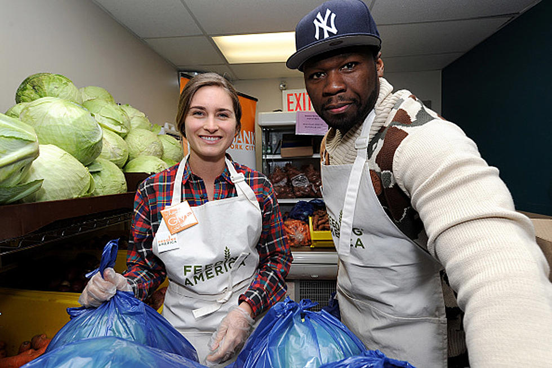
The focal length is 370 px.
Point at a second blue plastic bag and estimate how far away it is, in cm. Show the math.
Pixel: (123, 320)
Edges: (67, 308), (195, 349)
Span in pixels = sqrt((195 - 67)^2 + (349 - 308)^2) = 134 px
Real span: about 27.1 cm
Depth = focal length * real span / span in pixels = 370 * 27.1 / 134 = 74.8 cm
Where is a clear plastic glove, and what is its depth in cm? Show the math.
Pixel: (230, 335)
Edges: (208, 364), (246, 311)
Span in pixels = sqrt((246 - 208)^2 + (364 - 311)^2) = 65 px
Real span: about 16.5 cm
Depth = focal length * real span / span in pixels = 370 * 16.5 / 65 = 93.9 cm
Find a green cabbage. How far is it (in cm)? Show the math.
Pixel: (65, 127)
Edges: (27, 105), (101, 149)
Span in pixels = sqrt((101 - 27)^2 + (149 - 105)^2) = 86 px
Real span: about 24.1 cm
Depth = focal length * real span / span in pixels = 370 * 24.1 / 86 = 103.7 cm
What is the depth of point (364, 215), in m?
0.914
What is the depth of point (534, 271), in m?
0.533
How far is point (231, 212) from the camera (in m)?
1.119
